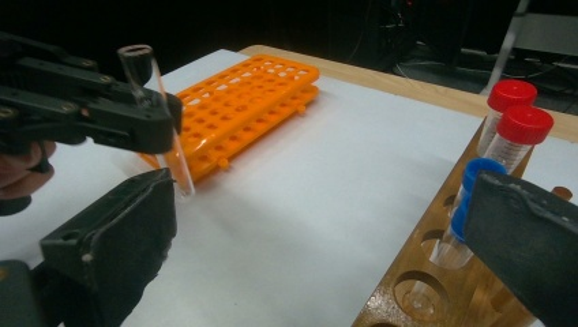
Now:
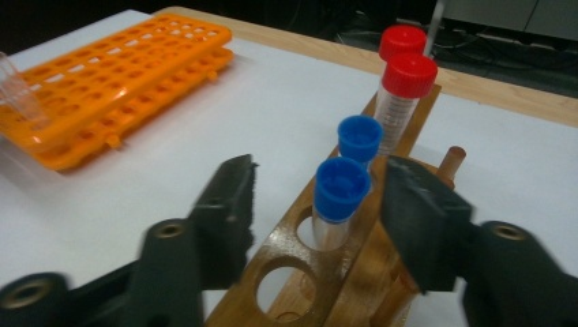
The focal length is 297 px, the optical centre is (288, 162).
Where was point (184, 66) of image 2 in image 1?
[281, 101]
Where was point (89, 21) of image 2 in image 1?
[176, 55]
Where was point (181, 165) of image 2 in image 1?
[280, 187]
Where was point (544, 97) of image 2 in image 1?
out of view
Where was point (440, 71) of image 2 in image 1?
hidden
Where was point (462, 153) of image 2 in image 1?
[569, 193]
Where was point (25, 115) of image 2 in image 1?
hidden
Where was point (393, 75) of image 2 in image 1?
[509, 125]
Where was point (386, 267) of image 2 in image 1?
[485, 296]
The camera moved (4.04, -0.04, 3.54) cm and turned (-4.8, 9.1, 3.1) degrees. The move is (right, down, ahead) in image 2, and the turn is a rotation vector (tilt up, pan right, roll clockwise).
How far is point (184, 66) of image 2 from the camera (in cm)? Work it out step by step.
In image 1: (281, 101)
Lens distortion: small
Corrected for the turn = (281, 101) rotated by (4.8, -9.1, -3.1) degrees = (228, 75)
Shift in x = 228 - 184 = 44 px
Pixels from centre = 228 - 288 = -60 px
Depth = (focal length * move right - pixels from centre * move ahead) / shift = (297 * 4.04 - (-60) * 3.54) / 44 = (1199.88 - (-212.4)) / 44 = 1412.28 / 44 = 32.1 cm
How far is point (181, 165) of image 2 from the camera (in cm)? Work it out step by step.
In image 1: (280, 187)
Lens distortion: small
Corrected for the turn = (280, 187) rotated by (4.8, -9.1, -3.1) degrees = (233, 164)
Shift in x = 233 - 181 = 52 px
Pixels from centre = 233 - 288 = -55 px
Depth = (focal length * move right - pixels from centre * move ahead) / shift = (297 * 4.04 - (-55) * 3.54) / 52 = (1199.88 - (-194.7)) / 52 = 1394.58 / 52 = 26.8 cm
